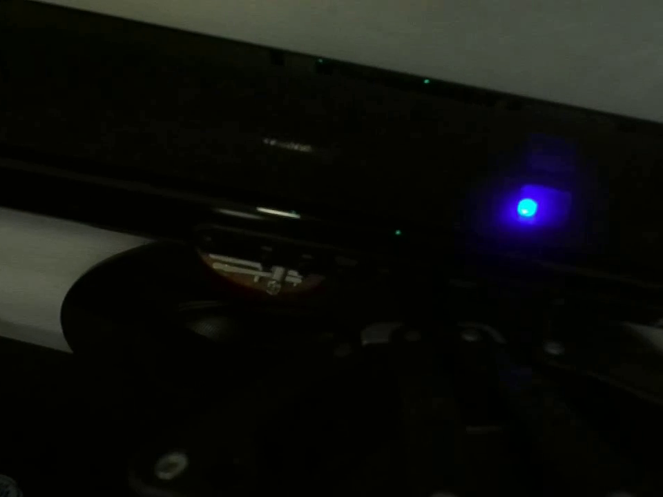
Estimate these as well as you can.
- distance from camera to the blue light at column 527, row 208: 17 cm
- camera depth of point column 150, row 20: 21 cm
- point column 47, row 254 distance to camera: 29 cm
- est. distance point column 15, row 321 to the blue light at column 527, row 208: 32 cm
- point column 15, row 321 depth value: 33 cm
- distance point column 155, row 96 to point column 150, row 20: 6 cm
